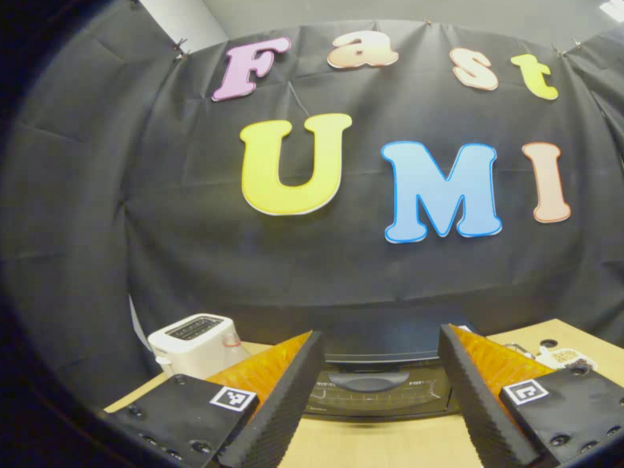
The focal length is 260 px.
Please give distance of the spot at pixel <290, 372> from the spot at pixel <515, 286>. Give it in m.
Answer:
0.820 meters
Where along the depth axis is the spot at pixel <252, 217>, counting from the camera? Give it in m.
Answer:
0.732 meters
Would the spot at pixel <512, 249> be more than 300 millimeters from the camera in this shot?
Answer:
yes
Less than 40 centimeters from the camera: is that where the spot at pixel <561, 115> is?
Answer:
no
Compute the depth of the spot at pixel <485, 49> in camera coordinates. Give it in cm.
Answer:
56.0 centimeters
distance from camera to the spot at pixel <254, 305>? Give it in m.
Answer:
0.761 meters
